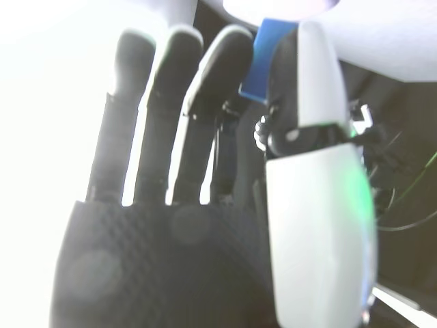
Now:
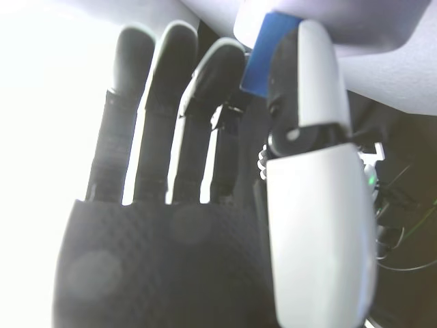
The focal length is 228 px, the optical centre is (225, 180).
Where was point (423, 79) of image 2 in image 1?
[408, 42]
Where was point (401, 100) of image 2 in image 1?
[396, 68]
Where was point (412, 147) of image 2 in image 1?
[410, 116]
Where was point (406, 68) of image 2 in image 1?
[390, 32]
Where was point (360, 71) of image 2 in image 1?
[352, 39]
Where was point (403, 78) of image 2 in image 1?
[391, 43]
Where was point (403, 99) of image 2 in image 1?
[397, 66]
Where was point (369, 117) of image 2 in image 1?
[367, 88]
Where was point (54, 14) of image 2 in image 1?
out of view
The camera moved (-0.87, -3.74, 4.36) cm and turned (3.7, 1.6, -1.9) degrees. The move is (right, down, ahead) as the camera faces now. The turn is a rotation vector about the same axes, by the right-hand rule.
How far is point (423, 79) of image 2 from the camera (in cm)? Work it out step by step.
Same point in image 1: (408, 42)
Lens distortion: too large to triangulate
Estimated depth ≈ 34.4 cm
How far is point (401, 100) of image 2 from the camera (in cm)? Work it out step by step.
Same point in image 1: (396, 68)
Lens distortion: too large to triangulate
Estimated depth ≈ 55.2 cm
